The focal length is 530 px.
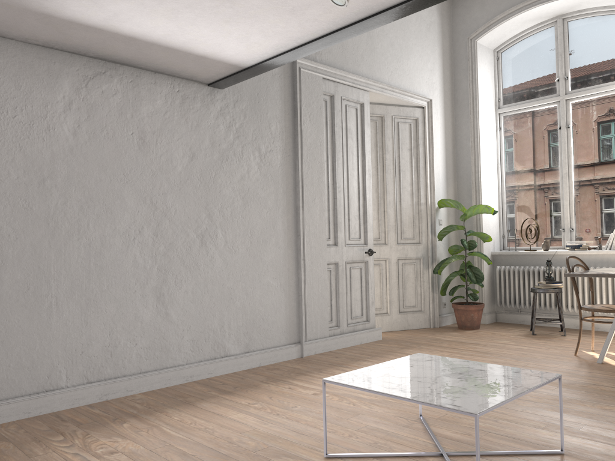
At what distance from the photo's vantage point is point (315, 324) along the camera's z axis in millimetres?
5320

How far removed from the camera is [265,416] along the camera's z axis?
336 cm

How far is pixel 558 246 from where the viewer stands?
22.3ft

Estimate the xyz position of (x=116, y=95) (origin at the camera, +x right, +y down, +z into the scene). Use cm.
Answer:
(-142, -104, 396)

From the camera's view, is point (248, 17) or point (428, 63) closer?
point (248, 17)

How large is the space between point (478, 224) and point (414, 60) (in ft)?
7.46

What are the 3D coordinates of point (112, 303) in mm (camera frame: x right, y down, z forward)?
(-1426, 499, 3885)

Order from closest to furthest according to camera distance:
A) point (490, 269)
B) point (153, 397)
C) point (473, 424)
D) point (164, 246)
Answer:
1. point (473, 424)
2. point (153, 397)
3. point (164, 246)
4. point (490, 269)

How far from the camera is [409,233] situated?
670 cm

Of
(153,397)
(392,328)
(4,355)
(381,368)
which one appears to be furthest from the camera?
(392,328)

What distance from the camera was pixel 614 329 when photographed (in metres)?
4.50

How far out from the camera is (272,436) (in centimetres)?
299

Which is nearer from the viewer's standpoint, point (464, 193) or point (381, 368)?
point (381, 368)

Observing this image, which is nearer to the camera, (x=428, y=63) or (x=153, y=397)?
(x=153, y=397)

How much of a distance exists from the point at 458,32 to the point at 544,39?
110 centimetres

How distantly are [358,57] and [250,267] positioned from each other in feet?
9.03

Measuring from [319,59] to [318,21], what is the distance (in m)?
2.23

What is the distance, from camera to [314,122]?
540cm

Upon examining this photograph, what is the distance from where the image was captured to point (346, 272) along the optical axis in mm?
5686

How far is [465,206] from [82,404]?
17.4 ft

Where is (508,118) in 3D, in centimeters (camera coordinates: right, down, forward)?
(274, -159, 728)

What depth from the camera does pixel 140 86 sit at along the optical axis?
13.4ft

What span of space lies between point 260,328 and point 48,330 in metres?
1.83
